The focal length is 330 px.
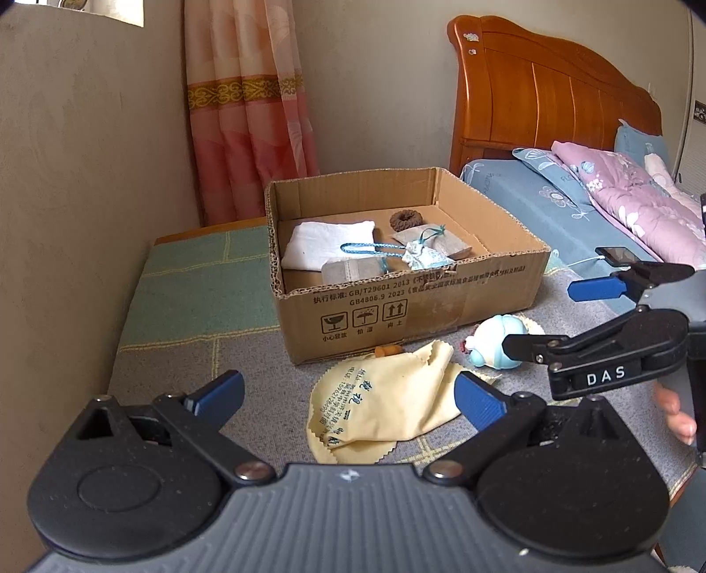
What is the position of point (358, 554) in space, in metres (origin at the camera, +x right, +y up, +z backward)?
(0.002, -0.040, -0.039)

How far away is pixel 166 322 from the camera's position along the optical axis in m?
0.313

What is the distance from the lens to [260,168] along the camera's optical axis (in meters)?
0.789

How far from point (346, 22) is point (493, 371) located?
49.30 inches

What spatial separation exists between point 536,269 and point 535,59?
54.35 inches

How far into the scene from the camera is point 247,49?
0.601 meters

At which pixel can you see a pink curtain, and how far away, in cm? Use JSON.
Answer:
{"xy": [247, 110], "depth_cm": 69.8}

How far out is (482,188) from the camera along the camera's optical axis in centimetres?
107.0

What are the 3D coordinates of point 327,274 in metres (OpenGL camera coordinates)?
(-0.021, 0.022, -0.326)

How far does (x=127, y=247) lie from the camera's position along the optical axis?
361 mm

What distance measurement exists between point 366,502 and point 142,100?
60.5cm

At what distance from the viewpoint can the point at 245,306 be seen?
1.098 feet

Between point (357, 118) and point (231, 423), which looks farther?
point (357, 118)

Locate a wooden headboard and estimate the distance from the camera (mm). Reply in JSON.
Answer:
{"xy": [552, 97], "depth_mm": 1054}

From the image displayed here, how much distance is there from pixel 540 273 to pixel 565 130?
1.392 meters

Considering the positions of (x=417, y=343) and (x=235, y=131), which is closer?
(x=417, y=343)

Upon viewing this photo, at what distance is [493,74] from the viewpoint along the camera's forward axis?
0.982 metres

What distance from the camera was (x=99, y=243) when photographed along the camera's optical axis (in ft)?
0.937

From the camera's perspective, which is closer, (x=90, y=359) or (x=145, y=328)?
(x=90, y=359)
